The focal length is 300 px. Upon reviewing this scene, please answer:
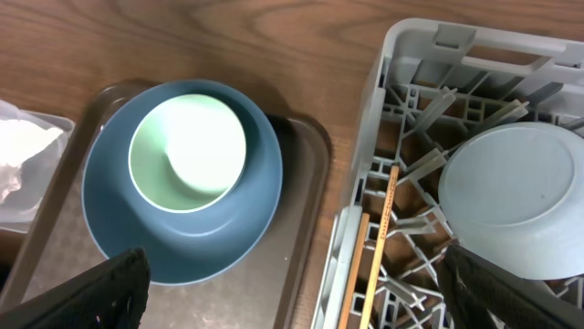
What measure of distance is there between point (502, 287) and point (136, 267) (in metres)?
0.099

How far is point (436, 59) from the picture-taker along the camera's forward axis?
271 mm

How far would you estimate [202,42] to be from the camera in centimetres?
37.8

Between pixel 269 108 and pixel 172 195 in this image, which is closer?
pixel 172 195

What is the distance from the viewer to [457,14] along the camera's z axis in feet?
1.158

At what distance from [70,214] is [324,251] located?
29.1cm

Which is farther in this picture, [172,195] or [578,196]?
[172,195]

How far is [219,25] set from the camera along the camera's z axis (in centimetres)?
38.2

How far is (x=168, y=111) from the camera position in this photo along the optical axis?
1.010ft

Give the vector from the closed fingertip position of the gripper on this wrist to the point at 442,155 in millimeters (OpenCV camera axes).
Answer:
(119, -41, 134)

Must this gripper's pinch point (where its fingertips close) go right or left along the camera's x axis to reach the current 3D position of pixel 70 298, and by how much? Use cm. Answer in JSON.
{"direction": "left", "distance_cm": 4.7}

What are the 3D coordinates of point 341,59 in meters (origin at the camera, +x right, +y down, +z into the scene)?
(0.063, -0.123, 0.353)

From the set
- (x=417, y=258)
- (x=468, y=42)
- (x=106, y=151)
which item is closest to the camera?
(x=468, y=42)

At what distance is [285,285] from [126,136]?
0.758 feet

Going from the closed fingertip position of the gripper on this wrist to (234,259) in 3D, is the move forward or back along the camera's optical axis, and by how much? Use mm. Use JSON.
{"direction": "forward", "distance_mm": 169}

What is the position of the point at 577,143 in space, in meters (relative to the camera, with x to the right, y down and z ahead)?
(0.186, -0.013, 0.190)

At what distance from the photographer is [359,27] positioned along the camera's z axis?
1.186 ft

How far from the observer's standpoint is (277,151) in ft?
0.915

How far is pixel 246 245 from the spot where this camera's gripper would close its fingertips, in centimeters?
18.5

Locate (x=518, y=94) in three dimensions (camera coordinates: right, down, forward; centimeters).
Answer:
(22.4, -6.7, 28.7)

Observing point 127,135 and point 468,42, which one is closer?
point 468,42

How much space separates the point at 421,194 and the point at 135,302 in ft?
0.874

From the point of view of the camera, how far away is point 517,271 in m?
0.205

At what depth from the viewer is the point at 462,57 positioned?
0.261 metres

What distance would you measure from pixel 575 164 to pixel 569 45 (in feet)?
0.351

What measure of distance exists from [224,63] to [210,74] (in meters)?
0.023

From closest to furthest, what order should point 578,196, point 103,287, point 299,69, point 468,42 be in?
point 103,287
point 578,196
point 468,42
point 299,69
